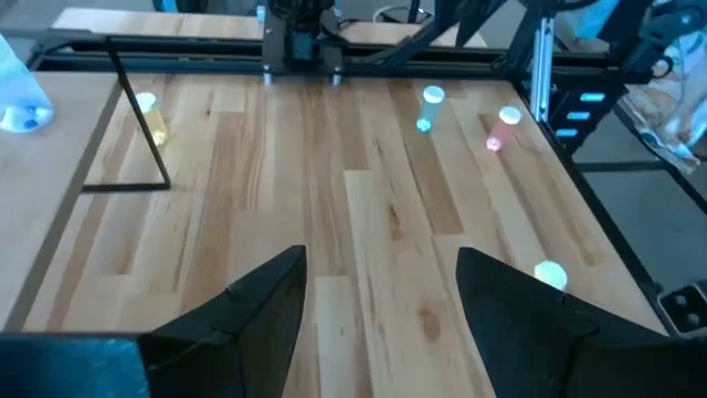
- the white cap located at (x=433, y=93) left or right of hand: right
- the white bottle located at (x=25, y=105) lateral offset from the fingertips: 9 in left
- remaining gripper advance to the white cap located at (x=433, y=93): 16 in
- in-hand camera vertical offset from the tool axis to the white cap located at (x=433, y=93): 1 in up
